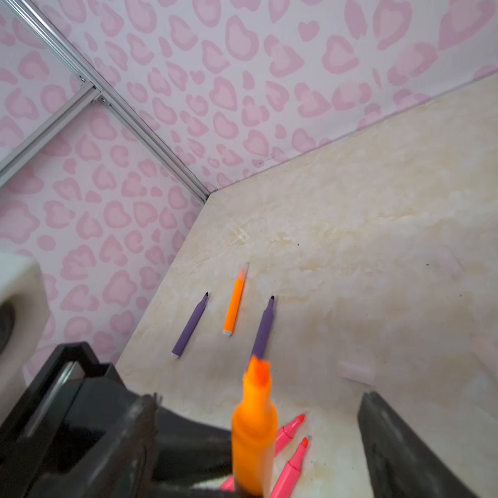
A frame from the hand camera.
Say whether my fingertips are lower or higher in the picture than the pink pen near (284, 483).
higher

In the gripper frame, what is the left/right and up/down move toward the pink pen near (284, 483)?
0.029 m to the right; 0.215 m down

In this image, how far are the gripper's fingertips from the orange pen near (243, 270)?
0.424 m

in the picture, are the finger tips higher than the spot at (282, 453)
yes

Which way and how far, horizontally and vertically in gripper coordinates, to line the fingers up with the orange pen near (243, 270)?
0.019 m to the left; 0.178 m down

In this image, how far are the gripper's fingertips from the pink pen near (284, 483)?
0.231 m

